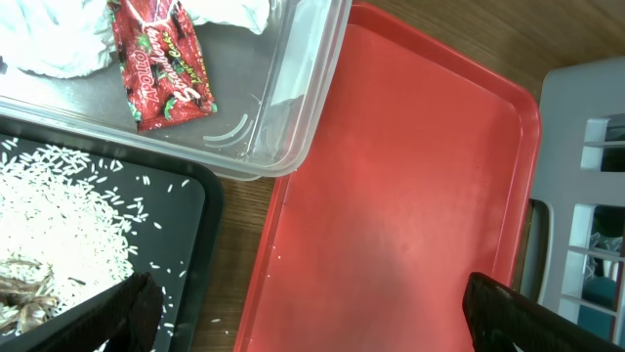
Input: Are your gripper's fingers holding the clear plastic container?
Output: No, the gripper's fingers aren't holding it.
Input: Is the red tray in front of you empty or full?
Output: Empty
Input: Please report the distance between the lens and the red wrapper seen at 160,64.
Output: ~214 mm.
Input: 110 mm — is the napkin seen at 59,39 closer than that to the camera? True or false?
Output: False.
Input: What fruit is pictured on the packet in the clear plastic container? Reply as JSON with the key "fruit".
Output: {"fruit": "strawberry"}
